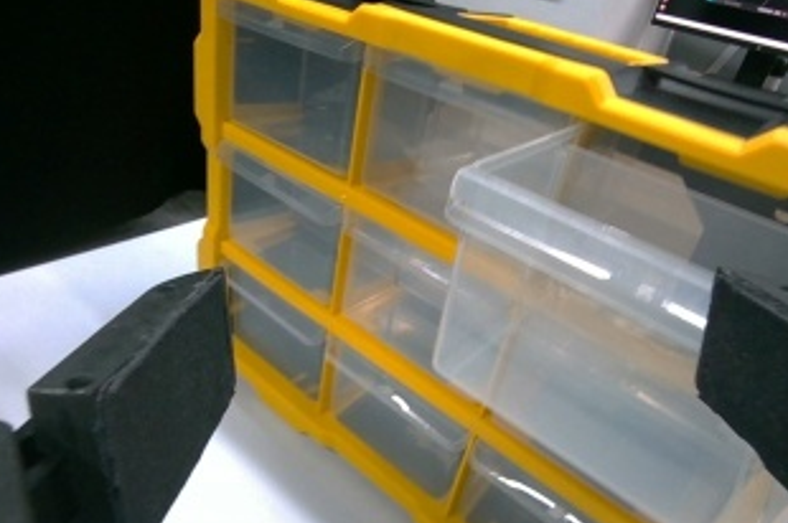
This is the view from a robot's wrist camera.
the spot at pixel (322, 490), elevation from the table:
0 millimeters.
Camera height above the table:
349 millimeters.
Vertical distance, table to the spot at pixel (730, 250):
276 millimeters.
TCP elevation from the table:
288 millimeters.
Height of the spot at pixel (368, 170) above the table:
227 millimeters.
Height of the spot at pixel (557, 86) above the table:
306 millimeters.
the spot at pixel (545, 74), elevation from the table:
309 millimeters.
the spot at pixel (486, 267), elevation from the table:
262 millimeters.
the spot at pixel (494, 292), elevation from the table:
255 millimeters.
